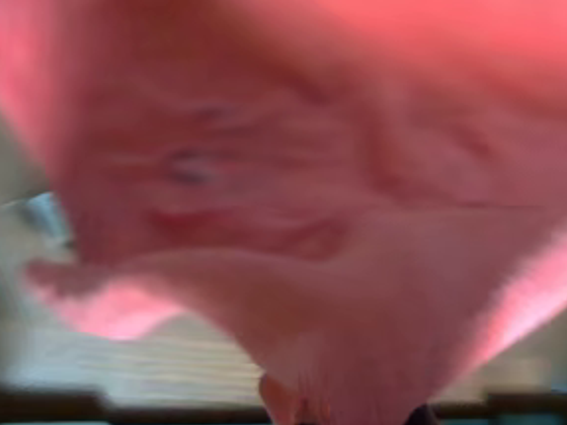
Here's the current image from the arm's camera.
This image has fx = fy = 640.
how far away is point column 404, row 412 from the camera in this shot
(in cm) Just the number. 7.8
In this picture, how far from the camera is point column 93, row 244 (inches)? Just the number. 16.3
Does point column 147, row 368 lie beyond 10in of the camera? yes
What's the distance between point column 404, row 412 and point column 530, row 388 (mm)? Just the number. 543
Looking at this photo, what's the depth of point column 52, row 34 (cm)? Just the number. 41.9
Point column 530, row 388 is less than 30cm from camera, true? no
